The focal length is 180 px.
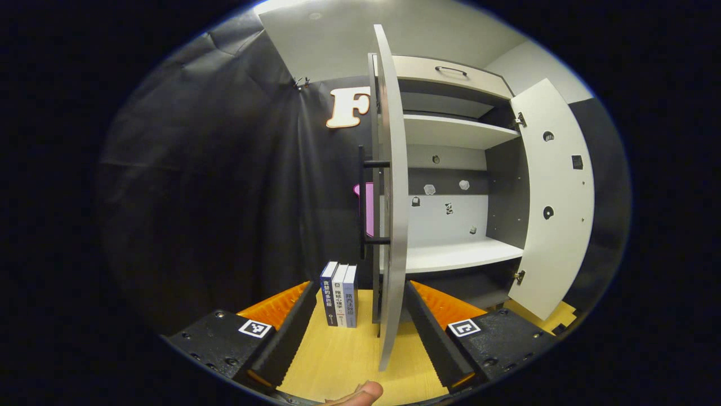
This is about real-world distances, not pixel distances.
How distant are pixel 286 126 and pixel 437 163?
70.5 cm

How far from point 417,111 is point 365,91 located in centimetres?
34.1

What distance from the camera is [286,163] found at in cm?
76.1

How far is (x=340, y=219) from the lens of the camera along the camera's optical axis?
0.808 m

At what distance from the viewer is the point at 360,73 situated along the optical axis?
72.3 centimetres

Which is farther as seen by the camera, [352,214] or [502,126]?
[352,214]

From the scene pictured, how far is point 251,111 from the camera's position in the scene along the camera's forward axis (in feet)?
1.818

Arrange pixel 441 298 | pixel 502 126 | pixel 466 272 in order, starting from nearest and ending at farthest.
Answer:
pixel 441 298 < pixel 502 126 < pixel 466 272

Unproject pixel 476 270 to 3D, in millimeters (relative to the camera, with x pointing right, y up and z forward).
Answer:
(547, -344, 668)

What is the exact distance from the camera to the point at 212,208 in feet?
1.387

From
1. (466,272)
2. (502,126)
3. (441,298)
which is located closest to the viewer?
(441,298)

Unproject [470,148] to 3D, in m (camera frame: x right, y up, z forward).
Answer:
(0.413, 0.245, 0.557)

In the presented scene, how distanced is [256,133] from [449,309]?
0.853 metres

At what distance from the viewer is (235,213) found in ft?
1.779

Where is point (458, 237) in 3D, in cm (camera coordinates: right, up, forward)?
(37.1, -13.4, 59.9)

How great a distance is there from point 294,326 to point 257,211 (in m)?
0.695

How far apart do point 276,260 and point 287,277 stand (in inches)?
5.08

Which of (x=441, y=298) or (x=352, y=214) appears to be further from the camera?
(x=352, y=214)

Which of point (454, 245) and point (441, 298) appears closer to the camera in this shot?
point (441, 298)

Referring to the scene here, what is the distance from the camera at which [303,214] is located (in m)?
0.801

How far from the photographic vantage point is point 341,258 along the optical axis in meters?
0.825

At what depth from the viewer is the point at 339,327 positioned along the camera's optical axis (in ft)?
1.699

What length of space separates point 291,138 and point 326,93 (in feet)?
1.060
